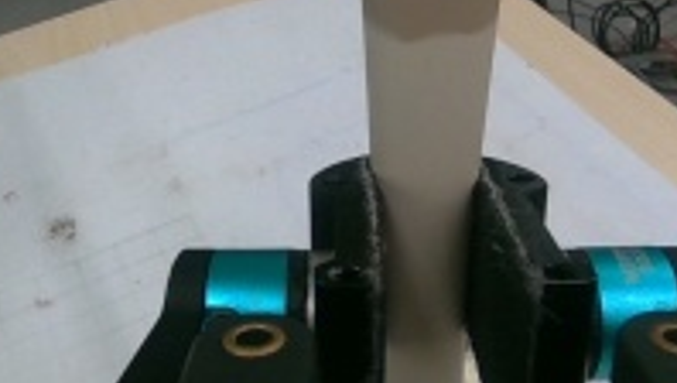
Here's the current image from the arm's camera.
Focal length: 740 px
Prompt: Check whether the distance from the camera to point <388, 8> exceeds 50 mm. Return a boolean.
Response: True

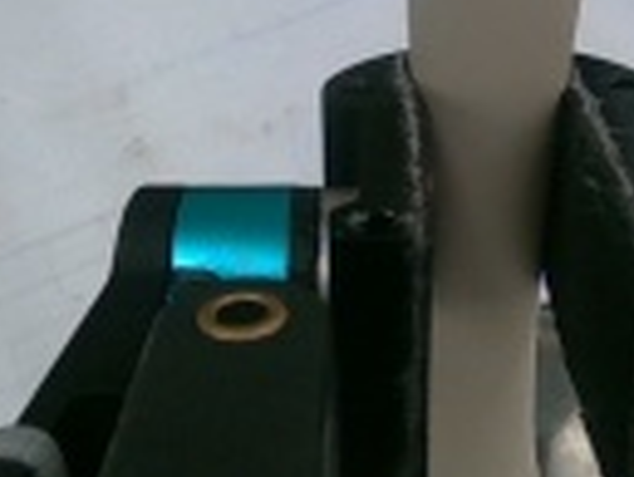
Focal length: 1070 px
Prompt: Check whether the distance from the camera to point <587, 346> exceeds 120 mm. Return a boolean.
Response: False

